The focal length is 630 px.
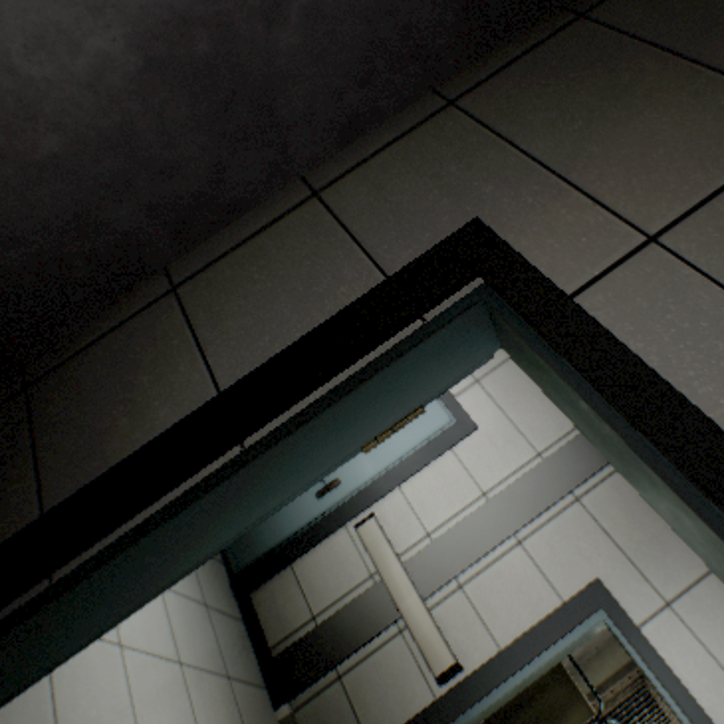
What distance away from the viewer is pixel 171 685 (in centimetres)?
345

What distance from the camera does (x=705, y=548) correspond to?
3.54 ft

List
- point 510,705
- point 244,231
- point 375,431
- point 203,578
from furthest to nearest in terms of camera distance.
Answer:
point 510,705 > point 203,578 > point 244,231 > point 375,431

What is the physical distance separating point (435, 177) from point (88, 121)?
88 centimetres

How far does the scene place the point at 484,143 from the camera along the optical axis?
1677 mm

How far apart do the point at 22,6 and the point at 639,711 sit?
9151 millimetres

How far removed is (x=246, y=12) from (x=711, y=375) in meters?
1.35

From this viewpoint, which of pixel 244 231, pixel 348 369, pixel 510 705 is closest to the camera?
pixel 348 369

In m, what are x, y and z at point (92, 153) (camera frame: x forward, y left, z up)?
(1.61, 0.67, 0.53)

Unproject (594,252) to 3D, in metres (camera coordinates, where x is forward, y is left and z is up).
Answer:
(1.35, -0.51, 0.24)

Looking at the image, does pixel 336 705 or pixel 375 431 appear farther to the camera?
pixel 336 705

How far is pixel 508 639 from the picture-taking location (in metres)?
3.99

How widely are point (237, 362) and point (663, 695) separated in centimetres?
333

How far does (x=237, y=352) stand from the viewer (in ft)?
5.25

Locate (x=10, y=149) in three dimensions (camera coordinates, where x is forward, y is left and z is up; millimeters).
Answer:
(1530, 827, 508)

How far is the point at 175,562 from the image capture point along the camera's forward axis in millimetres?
1517

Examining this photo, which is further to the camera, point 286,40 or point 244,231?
point 244,231

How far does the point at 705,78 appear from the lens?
4.92ft

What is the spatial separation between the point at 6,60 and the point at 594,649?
8.62 metres

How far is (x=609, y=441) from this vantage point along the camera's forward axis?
3.92 feet

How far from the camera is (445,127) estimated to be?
1779 mm

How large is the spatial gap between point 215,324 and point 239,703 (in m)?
3.12
